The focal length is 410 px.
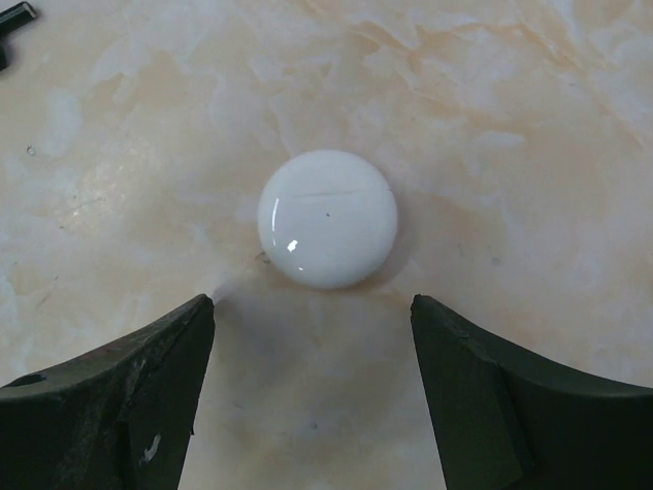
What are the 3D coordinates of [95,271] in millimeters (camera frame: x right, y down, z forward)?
(-88, 10, 153)

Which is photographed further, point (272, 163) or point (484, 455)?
point (272, 163)

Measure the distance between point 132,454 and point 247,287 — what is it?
0.249 ft

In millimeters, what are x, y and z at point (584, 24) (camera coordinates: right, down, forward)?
(104, -89, 162)

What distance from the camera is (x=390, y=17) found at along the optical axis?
0.527 ft

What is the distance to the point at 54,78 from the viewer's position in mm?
157

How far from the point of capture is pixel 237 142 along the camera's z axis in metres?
0.157

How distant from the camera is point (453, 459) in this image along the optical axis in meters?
0.108

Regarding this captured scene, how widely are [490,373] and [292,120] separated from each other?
0.116 meters

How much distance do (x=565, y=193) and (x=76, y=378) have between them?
0.555 ft

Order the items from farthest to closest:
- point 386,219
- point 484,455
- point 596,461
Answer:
point 386,219 → point 484,455 → point 596,461

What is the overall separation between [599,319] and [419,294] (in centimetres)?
7.2

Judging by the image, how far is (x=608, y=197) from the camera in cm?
15.7

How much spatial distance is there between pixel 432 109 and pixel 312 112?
4.7cm

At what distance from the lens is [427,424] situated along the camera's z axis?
15.1 centimetres

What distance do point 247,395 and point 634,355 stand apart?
0.490 ft

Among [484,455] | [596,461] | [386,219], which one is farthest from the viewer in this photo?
[386,219]

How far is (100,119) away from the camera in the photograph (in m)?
0.157

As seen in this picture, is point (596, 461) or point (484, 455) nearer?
point (596, 461)

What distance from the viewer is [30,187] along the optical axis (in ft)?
0.507

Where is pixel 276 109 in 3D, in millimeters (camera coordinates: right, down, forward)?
(-19, -53, 158)

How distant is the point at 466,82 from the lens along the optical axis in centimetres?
16.0
